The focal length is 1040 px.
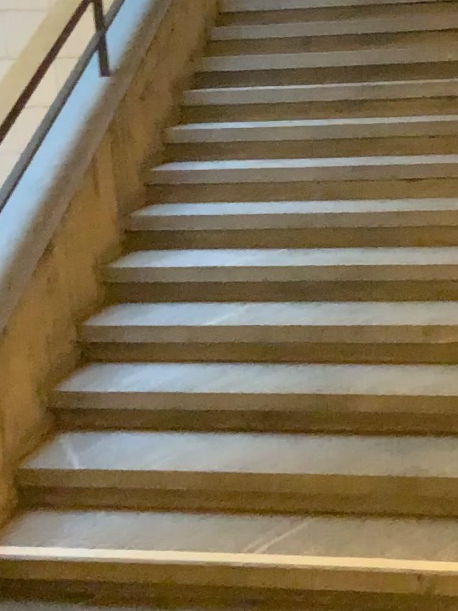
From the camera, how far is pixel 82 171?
414cm

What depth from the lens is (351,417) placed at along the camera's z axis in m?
3.45

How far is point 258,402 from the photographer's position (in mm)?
3563

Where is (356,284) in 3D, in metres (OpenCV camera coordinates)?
(0.49, -0.08, 3.98)

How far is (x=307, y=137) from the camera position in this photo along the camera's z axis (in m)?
4.76

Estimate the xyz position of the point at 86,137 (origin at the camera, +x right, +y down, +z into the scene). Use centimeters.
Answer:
(-56, -67, 425)

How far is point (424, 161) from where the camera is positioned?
4462 millimetres

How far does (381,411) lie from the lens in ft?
11.3

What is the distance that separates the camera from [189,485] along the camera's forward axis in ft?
10.8

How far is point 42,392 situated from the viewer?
3.67 meters

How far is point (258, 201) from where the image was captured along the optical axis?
4.46 metres

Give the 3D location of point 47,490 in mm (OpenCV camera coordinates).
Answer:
(-583, 598, 3405)
